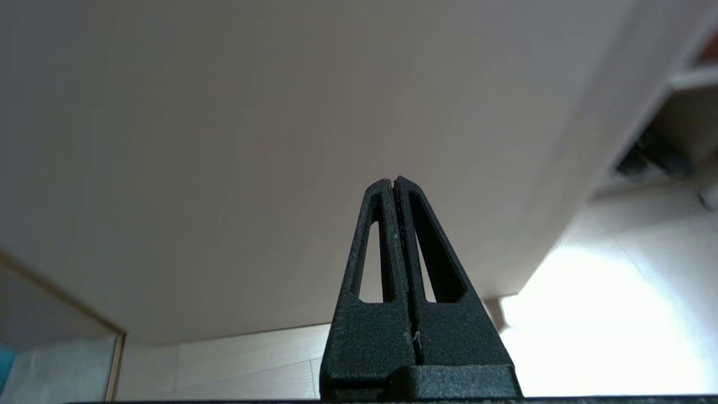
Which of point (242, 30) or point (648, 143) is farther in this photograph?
point (648, 143)

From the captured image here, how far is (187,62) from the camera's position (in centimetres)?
35.2

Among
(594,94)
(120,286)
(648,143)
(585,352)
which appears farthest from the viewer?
(648,143)

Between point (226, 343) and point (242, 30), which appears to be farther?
point (226, 343)

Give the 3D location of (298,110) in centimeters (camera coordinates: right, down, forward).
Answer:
(-7.1, -11.3, 41.4)

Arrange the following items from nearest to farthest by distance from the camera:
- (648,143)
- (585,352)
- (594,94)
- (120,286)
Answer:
(594,94), (120,286), (585,352), (648,143)

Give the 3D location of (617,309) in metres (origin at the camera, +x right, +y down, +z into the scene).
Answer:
(0.654, 0.255, 0.921)

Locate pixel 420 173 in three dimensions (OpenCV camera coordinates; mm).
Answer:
(87, -52, 527)

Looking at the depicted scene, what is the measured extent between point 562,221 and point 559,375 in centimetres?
38.9

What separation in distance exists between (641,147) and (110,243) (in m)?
1.413

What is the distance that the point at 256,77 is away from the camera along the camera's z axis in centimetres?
37.5

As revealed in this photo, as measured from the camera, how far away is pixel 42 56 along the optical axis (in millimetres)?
329

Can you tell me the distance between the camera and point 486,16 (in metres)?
0.360

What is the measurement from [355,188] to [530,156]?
0.261 metres

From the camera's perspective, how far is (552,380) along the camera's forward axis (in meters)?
0.820

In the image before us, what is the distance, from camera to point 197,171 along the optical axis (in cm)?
46.2

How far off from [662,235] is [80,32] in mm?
1355

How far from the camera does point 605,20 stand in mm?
381

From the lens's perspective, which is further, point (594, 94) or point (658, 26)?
point (594, 94)

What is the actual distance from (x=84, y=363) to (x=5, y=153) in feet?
2.102

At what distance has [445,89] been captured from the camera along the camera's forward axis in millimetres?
420

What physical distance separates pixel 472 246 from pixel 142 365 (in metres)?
0.795

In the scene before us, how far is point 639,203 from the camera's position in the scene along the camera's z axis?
1110mm
